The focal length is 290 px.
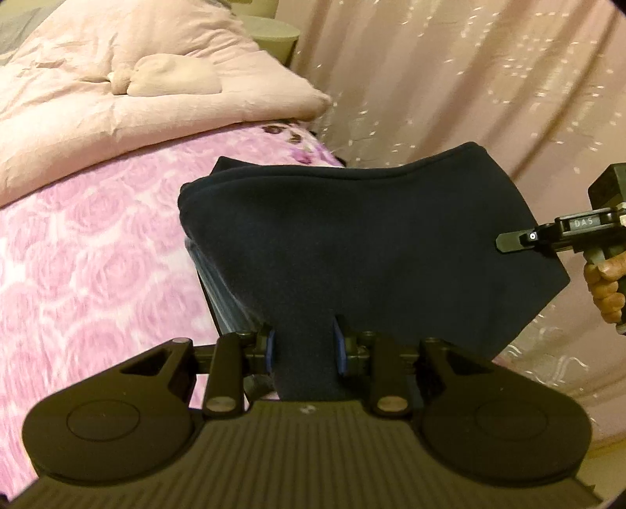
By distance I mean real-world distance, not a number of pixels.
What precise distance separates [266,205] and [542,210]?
3.282 feet

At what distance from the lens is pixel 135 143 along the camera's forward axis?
509 millimetres

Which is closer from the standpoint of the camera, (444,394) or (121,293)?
(444,394)

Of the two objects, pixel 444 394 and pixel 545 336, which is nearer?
pixel 444 394

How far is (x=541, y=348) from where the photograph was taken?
34.25 inches

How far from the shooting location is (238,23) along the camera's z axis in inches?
30.71

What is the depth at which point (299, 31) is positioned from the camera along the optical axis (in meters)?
1.169

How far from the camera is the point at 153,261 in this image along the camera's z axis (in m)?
0.439

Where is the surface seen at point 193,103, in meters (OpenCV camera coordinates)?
(-0.258, -0.337, 0.548)

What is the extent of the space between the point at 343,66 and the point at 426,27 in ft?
1.500

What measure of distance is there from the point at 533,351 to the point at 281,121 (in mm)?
1262

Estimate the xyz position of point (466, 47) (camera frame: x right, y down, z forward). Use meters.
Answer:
(0.512, -0.681, 0.667)

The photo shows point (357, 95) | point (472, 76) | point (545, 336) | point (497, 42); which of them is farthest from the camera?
point (357, 95)

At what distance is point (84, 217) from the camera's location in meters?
0.436

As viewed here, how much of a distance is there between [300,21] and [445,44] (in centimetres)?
80.7

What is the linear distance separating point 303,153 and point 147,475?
0.689 metres

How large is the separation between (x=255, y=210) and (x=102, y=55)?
784mm

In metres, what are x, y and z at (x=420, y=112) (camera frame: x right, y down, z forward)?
(0.411, -0.534, 0.942)

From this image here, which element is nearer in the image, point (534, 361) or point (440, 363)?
point (440, 363)

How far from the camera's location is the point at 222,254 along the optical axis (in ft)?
0.490

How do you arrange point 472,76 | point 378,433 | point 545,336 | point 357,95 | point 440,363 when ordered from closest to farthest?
point 378,433, point 440,363, point 472,76, point 545,336, point 357,95

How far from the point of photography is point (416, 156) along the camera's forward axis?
1025 mm

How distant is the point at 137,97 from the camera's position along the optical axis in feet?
1.656
